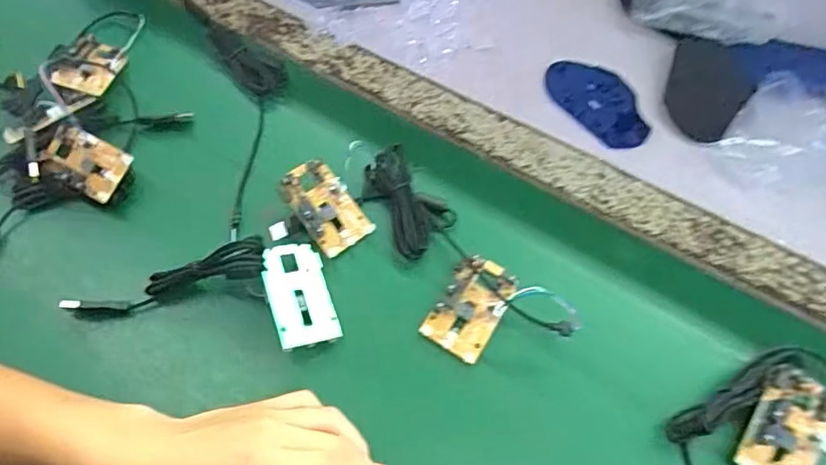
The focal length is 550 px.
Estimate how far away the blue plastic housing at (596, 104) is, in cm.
51.1
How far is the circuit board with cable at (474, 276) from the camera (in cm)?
41.7
